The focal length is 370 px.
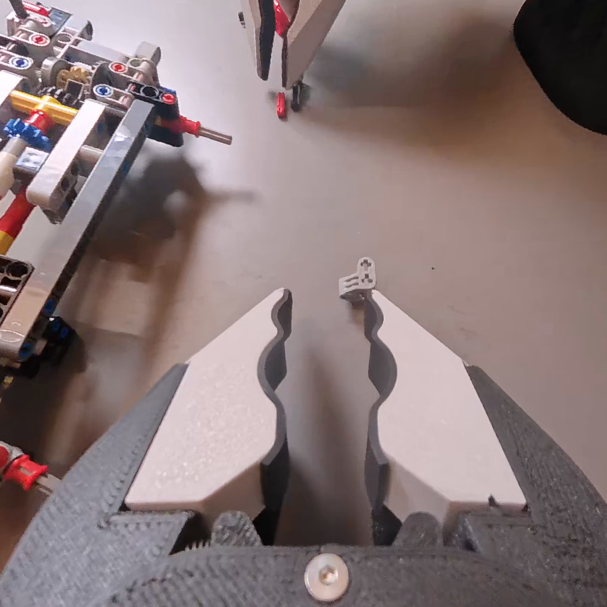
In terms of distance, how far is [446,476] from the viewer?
2.51 inches

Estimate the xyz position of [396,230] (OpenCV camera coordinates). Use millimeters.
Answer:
(48, -36, 187)

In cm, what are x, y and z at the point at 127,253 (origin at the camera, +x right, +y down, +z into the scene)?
(-8.4, -2.3, 18.5)

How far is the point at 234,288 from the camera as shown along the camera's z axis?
176 millimetres

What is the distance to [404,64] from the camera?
23.4 cm

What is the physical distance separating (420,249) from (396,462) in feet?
0.444

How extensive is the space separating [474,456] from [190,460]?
0.055 metres

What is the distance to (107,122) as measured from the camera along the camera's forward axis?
0.553ft

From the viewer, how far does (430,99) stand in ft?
0.729

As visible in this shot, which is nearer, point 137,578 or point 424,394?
point 137,578

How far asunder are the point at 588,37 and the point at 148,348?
0.298 m

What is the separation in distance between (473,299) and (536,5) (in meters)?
0.203

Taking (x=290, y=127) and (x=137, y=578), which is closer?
(x=137, y=578)

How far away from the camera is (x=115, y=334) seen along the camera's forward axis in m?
0.168

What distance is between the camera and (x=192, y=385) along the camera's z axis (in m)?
0.089

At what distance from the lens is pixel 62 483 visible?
0.068m
